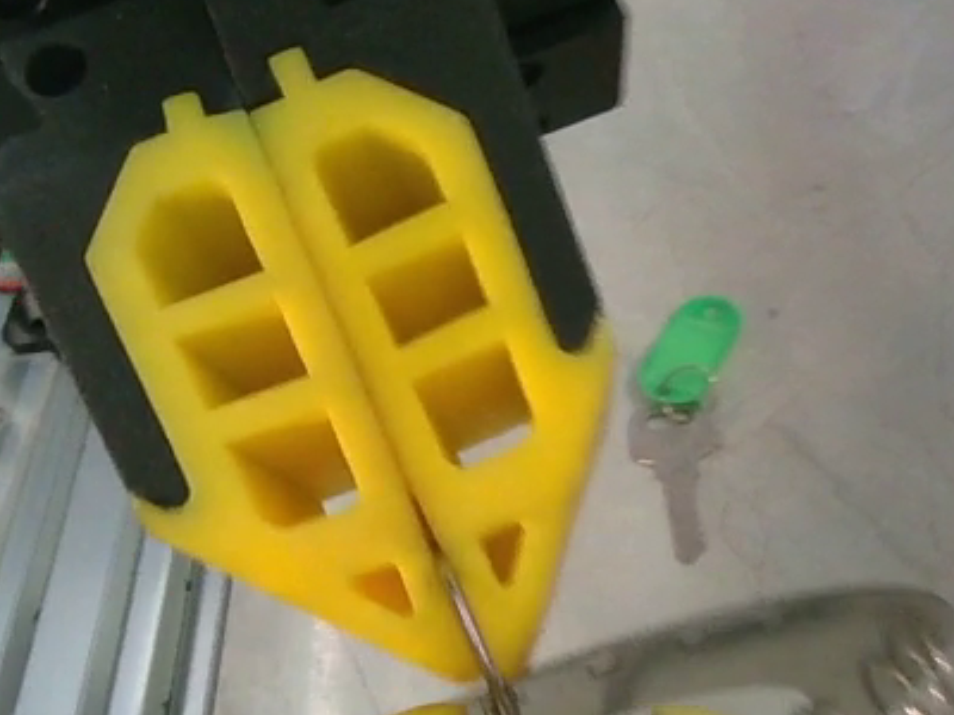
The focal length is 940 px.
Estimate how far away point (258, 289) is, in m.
0.089
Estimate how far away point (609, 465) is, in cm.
28.6
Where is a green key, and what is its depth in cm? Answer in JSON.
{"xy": [685, 358], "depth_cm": 29.8}
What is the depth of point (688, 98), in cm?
37.5
